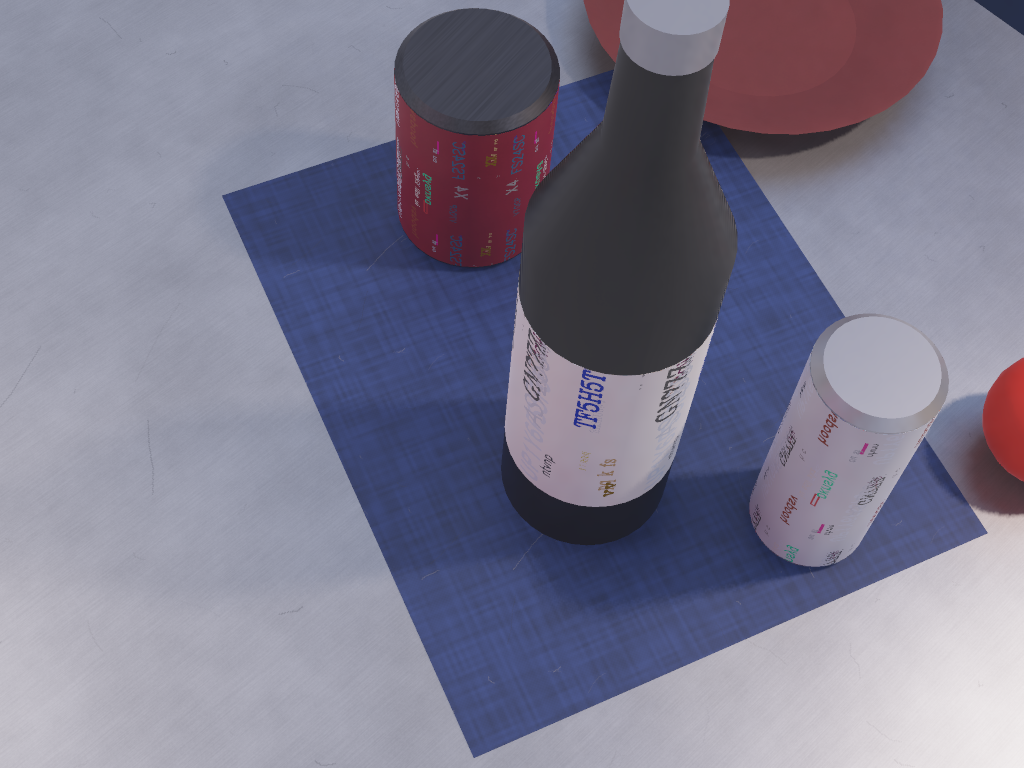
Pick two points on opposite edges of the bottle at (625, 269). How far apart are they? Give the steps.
Physical size: about 7.3 cm
Edges: (521, 259), (728, 279)
Apparent size = sqrt((728 - 521)^2 + (279 - 259)^2) = 208 px
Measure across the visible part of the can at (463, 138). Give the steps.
Physical size: about 7.1 cm
Edges: (396, 138), (552, 138)
Apparent size = 552 - 396 = 156 px
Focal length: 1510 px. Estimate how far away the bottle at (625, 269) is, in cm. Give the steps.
Distance from the camera = focal length * physical size / apparent size = 1510 * 7.3 / 208 = 53.0 cm
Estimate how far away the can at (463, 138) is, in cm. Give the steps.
Distance from the camera = focal length * physical size / apparent size = 1510 * 7.1 / 156 = 68.7 cm
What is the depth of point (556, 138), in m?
0.791
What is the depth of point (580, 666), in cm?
64.6
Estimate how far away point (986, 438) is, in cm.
69.0
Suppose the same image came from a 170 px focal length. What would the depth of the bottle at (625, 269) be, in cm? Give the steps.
Distance from the camera = focal length * physical size / apparent size = 170 * 7.3 / 208 = 6.0 cm
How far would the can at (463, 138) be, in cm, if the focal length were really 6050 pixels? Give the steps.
Distance from the camera = focal length * physical size / apparent size = 6050 * 7.1 / 156 = 275.4 cm
